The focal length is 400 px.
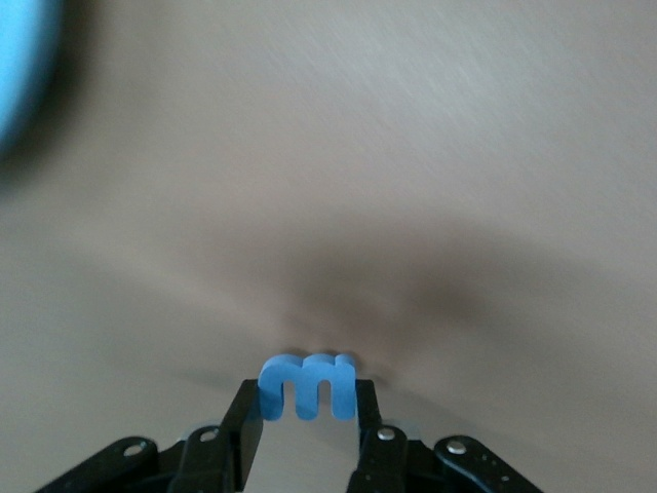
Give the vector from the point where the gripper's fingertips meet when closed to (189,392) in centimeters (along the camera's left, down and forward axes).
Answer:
(5.4, 0.2, 1.4)

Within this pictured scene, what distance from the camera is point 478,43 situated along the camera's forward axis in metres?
0.133

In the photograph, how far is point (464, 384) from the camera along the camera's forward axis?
15.6cm

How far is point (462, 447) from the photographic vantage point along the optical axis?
10.6 cm

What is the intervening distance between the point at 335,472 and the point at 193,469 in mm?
98

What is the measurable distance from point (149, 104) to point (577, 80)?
0.509 feet

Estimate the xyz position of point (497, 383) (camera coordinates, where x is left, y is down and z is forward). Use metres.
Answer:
(-0.065, 0.052, 0.154)

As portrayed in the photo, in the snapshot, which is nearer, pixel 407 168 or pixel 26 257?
pixel 407 168

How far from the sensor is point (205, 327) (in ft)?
0.559

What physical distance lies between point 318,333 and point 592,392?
0.350 ft

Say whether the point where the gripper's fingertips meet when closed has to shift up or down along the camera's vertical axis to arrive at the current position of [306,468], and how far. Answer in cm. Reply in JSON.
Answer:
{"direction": "down", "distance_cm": 3.5}

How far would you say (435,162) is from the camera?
0.468 feet

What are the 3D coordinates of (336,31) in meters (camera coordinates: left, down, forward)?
(-0.002, -0.078, 0.140)

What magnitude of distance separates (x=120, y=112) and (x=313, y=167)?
0.268 feet

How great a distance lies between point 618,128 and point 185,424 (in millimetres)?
209

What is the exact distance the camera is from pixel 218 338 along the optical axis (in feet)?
0.560

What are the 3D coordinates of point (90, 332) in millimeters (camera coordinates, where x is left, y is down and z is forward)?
(110, 37, 181)

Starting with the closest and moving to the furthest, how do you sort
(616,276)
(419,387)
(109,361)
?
1. (616,276)
2. (419,387)
3. (109,361)

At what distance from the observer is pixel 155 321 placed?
174 millimetres

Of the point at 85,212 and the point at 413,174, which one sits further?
the point at 85,212

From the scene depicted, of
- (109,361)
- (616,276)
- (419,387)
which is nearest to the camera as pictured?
(616,276)

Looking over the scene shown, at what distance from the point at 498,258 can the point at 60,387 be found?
0.679ft

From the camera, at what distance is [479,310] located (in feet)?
0.493

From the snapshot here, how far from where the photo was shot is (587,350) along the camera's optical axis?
146 millimetres

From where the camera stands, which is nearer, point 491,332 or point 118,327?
point 491,332

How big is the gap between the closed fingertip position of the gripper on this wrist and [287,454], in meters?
0.032

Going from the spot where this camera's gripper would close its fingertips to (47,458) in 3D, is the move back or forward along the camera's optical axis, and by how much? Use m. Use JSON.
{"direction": "forward", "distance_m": 0.036}
